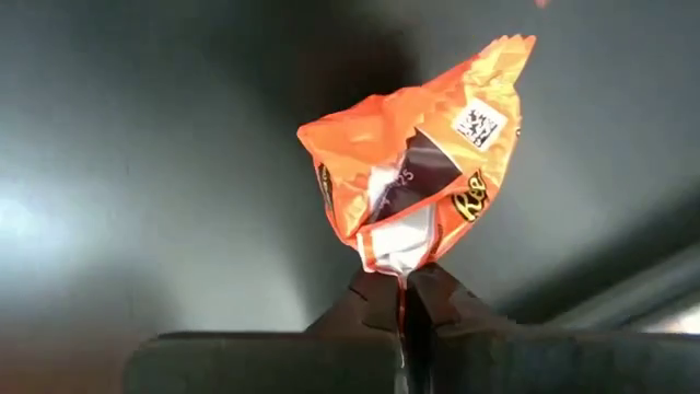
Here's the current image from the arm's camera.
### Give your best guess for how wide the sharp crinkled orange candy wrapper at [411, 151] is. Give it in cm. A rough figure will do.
about 4 cm

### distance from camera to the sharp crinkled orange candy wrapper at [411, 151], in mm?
about 82 mm

